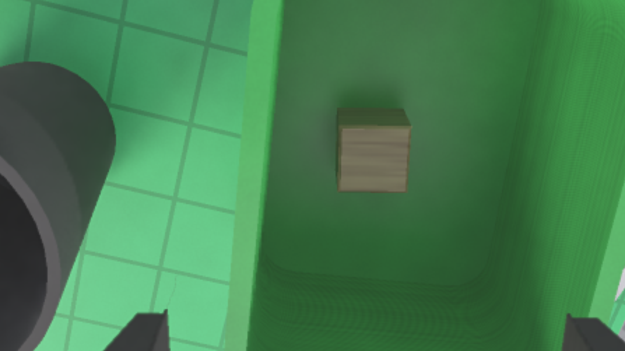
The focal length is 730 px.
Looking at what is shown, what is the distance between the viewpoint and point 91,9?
0.797 feet

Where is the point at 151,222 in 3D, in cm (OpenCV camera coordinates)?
(-6.0, 1.8, 27.1)

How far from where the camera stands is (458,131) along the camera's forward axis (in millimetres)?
255

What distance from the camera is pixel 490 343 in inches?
9.42

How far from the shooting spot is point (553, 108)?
22.0 cm

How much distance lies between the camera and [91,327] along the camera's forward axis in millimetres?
286

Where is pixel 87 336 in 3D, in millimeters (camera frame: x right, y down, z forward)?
(-88, 63, 287)

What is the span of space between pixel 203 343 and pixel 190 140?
84 mm

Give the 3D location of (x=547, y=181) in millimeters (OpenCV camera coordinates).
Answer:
(71, 2, 220)

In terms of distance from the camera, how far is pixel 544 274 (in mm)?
215

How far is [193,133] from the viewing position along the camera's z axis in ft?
0.848

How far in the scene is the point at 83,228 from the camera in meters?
0.199

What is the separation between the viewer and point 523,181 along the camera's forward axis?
0.241 meters
